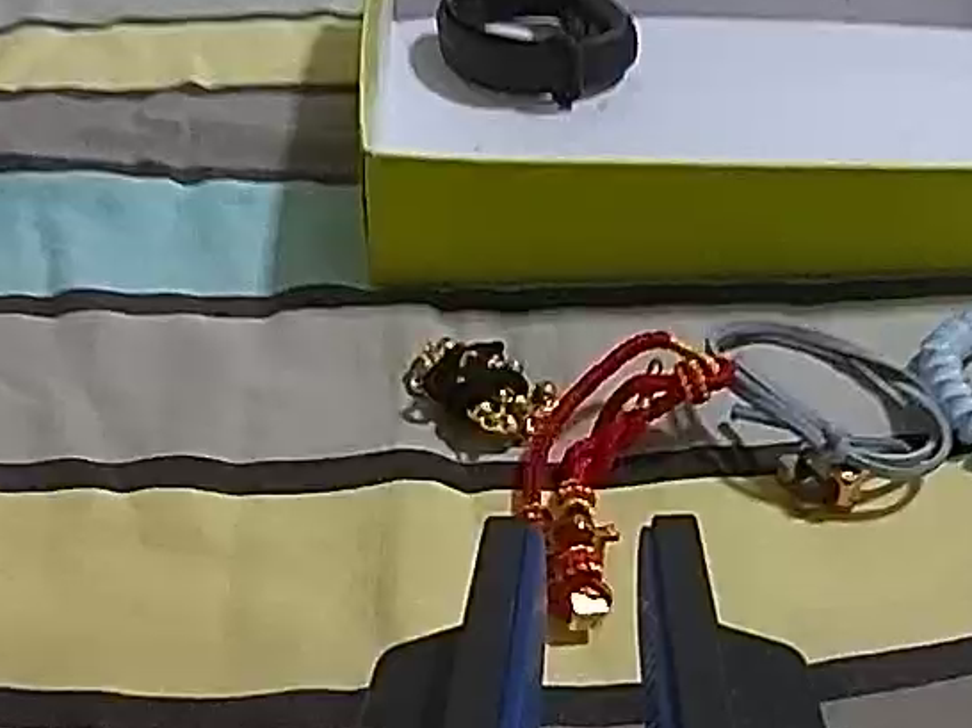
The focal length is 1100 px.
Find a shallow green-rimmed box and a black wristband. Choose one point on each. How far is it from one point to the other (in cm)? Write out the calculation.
Shallow green-rimmed box: pixel (816, 107), depth ≈ 33.1 cm
Black wristband: pixel (579, 52), depth ≈ 30.9 cm
Gap in the image plane ≈ 7.3 cm
Depth gap = 33.1 - 30.9 = 2.2 cm
Distance = sqrt(gap in the image plane^2 + depth gap^2) = sqrt(7.3^2 + 2.2^2) = 7.6 cm
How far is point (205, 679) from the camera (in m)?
0.162
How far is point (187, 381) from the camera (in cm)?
21.7
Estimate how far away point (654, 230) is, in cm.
24.5
